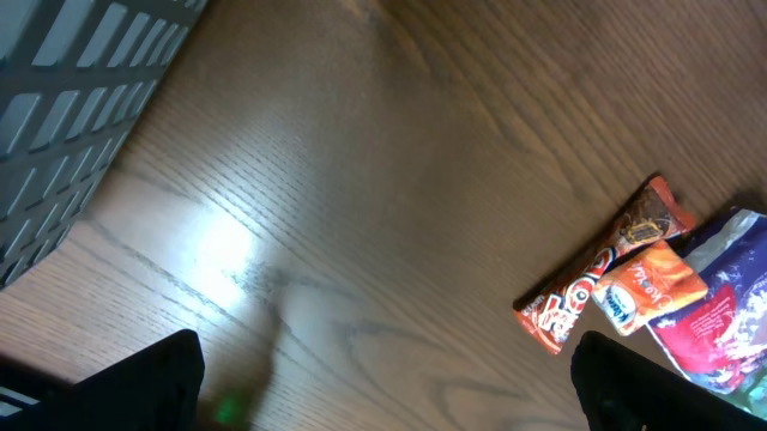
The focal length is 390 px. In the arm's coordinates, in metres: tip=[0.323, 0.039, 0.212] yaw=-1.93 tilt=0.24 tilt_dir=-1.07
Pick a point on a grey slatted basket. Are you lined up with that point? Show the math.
Grey slatted basket: at (89, 49)
Going straight down, the gripper lands at: (340, 181)
Gap right in the picture ≈ -0.094 m
Gap up in the picture ≈ 0.077 m
Picture right, in the arm's axes = (cos(yaw), sin(yaw)) = (cos(-1.93), sin(-1.93)) = (-0.352, -0.936)
Picture up, in the arm's axes = (-sin(yaw), cos(yaw)) = (0.936, -0.352)
Move = gap right × picture right + gap up × picture up = -0.094 × (-0.352, -0.936) + 0.077 × (0.936, -0.352) = (0.105, 0.061) m
Goal = tip + move = (0.323, 0.039) + (0.105, 0.061) = (0.428, 0.100) m
Distance to move = √(0.105² + 0.061²) = 0.121 m
Lined up (within 0.02 m)? 0.121 ≥ 0.02, so no
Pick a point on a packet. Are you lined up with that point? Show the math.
Packet: at (651, 220)
Going straight down, the gripper lands at: (340, 181)
Gap right in the picture ≈ 0.256 m
Gap up in the picture ≈ -0.033 m
Picture right, in the arm's axes = (cos(yaw), sin(yaw)) = (cos(-1.93), sin(-1.93)) = (-0.352, -0.936)
Picture up, in the arm's axes = (-sin(yaw), cos(yaw)) = (0.936, -0.352)
Move = gap right × picture right + gap up × picture up = 0.256 × (-0.352, -0.936) + (-0.033) × (0.936, -0.352) = (-0.121, -0.228) m
Goal = tip + move = (0.323, 0.039) + (-0.121, -0.228) = (0.202, -0.189) m
Distance to move = √((-0.121)² + (-0.228)²) = 0.258 m
Lined up (within 0.02 m)? 0.258 ≥ 0.02, so no
